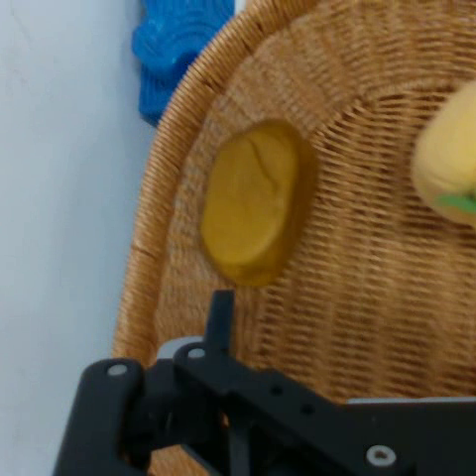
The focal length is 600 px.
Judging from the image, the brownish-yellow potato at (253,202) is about 9.2 centimetres long.
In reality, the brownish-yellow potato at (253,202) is 5.8 centimetres wide.
